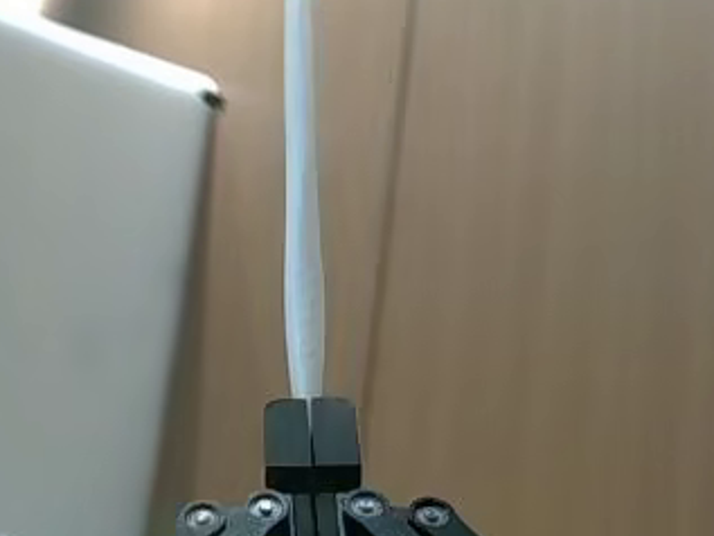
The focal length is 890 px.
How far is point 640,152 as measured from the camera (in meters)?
0.50

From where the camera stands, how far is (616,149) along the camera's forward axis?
511 mm

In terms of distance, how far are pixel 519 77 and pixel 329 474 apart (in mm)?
444

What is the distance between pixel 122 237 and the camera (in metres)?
0.86

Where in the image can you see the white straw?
(300, 206)

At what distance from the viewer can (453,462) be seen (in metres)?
0.58

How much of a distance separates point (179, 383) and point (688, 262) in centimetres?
53.7

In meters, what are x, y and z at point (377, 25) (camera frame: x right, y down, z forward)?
(0.014, -0.184, 0.670)

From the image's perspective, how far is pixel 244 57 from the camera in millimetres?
815

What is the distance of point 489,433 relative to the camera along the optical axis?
55.8cm

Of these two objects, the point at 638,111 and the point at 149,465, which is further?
the point at 149,465

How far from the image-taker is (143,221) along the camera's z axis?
873 millimetres

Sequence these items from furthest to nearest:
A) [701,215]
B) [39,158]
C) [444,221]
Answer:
1. [39,158]
2. [444,221]
3. [701,215]

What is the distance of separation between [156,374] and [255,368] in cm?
16.5

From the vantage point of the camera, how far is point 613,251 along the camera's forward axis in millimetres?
507

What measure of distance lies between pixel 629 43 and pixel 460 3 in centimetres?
13.7

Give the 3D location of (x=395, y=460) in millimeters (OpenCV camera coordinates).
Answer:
(24, 131, 620)

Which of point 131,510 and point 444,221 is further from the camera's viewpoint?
point 131,510
